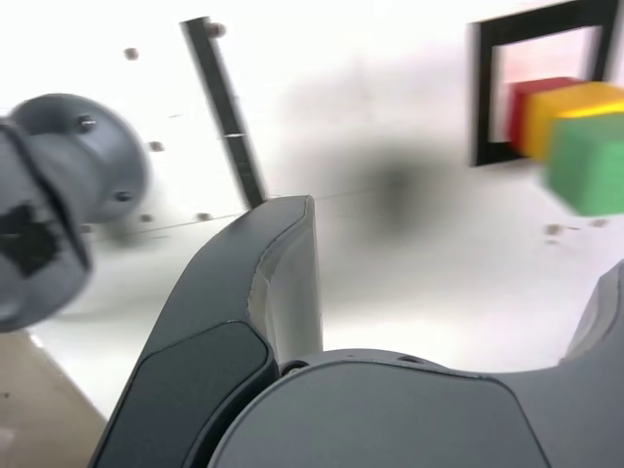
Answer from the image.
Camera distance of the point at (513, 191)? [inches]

12.5 inches

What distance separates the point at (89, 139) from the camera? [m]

0.274 meters

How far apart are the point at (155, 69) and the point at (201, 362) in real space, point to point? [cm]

25.9 centimeters

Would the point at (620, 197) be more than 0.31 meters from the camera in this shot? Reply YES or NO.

NO

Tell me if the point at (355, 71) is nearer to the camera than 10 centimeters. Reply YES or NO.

NO

